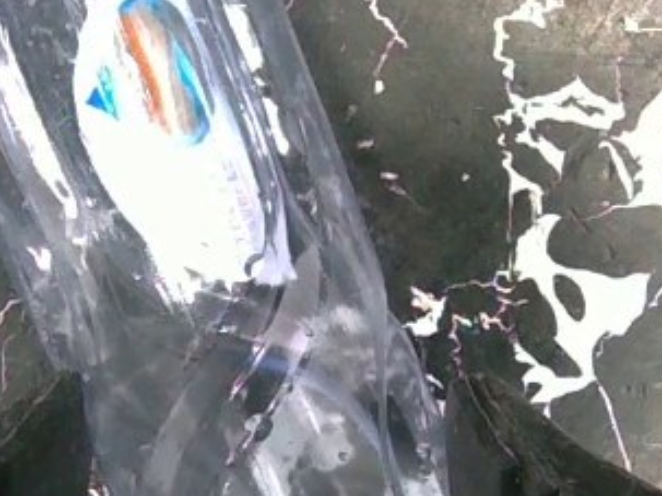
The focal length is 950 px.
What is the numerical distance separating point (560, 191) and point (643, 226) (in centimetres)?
1.7

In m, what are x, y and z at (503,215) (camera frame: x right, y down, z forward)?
(0.034, -0.006, 0.187)

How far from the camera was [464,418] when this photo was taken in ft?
0.41

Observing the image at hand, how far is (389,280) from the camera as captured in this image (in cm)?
19.3

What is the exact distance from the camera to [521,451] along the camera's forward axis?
0.347 feet

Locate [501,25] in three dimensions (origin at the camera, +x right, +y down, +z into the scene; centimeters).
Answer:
(3.2, -4.2, 18.2)

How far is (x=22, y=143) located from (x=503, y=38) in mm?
97

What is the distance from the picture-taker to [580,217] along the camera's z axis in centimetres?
18.4

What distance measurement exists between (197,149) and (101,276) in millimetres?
21

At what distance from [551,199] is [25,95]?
0.10 meters

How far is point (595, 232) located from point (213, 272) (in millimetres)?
88

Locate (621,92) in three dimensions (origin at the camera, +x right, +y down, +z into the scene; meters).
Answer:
(0.054, -0.029, 0.179)

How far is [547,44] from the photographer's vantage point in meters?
0.18

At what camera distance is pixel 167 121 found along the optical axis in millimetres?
128

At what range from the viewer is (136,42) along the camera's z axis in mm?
128

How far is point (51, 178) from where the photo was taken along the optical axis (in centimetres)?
12.5

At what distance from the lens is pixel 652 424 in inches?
7.37
